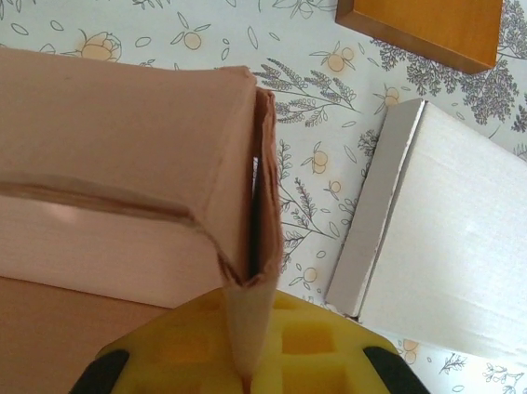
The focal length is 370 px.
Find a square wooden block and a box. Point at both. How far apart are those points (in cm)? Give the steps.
Square wooden block: at (429, 1), depth ~ 22.8 cm
Box: at (436, 268), depth ~ 21.1 cm
Gap across the image ~ 16.5 cm
Depth gap = 22.8 - 21.1 = 1.7 cm
Straight-line distance = sqrt(gap across the image**2 + depth gap**2) = sqrt(16.5**2 + 1.7**2) = 16.6 cm
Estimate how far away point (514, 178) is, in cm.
23.3
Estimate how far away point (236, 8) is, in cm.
20.1
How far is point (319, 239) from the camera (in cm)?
21.8
